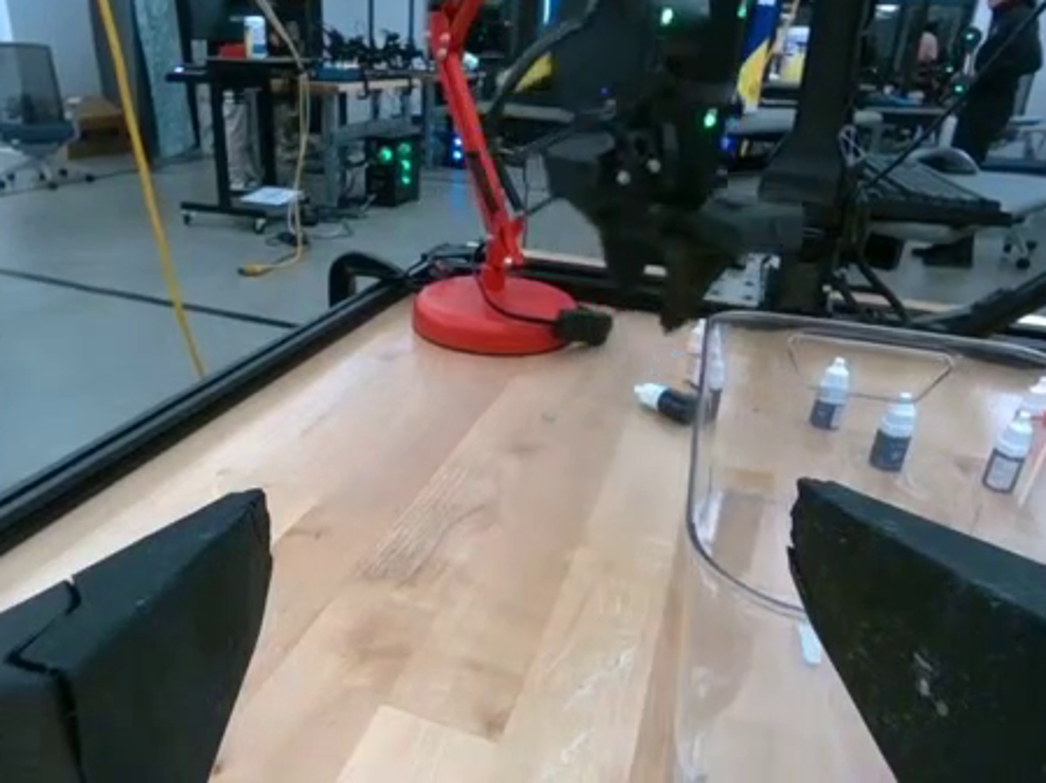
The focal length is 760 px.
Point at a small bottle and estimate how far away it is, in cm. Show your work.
Pixel: (896, 433)
Endpoints: (882, 470), (908, 393)
Size in the image = sqrt((908 - 882)^2 + (470 - 393)^2) = 81 px
Real size: about 5.0 cm
Distance from the camera = focal length * real size / size in the image = 760 * 5.0 / 81 = 46.9 cm
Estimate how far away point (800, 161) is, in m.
0.649
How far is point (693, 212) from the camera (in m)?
0.430
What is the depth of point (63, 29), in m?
5.222
